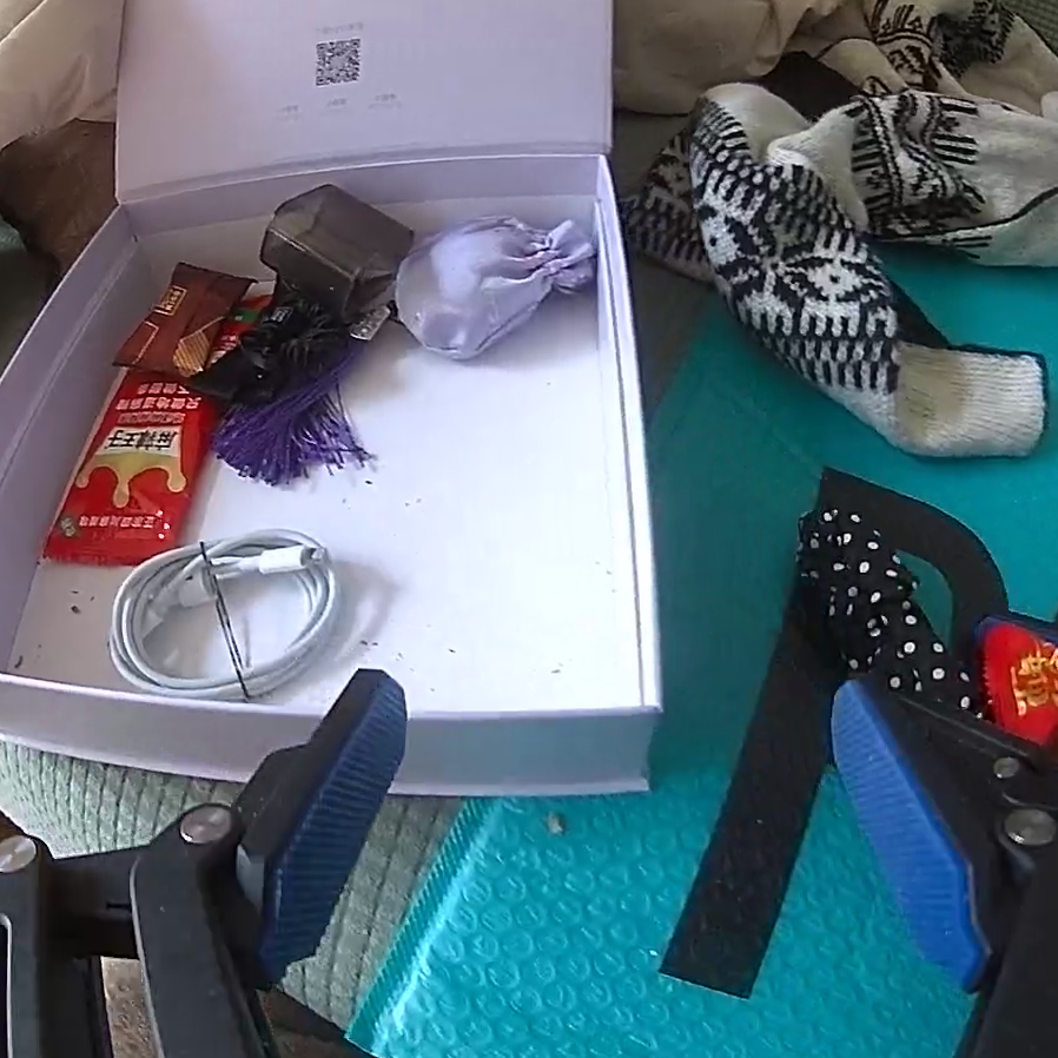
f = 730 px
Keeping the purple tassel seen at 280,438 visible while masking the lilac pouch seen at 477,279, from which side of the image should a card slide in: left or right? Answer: Right.
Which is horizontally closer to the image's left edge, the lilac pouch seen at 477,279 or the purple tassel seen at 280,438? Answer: The purple tassel.
